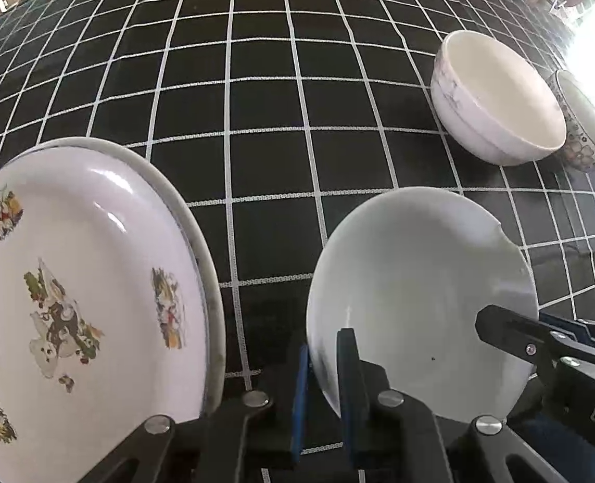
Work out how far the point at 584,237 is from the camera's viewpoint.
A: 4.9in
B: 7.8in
B: 7.8in
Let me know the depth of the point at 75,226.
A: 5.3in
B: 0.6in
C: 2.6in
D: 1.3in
A: 5.3in
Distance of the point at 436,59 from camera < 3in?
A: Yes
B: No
B: No
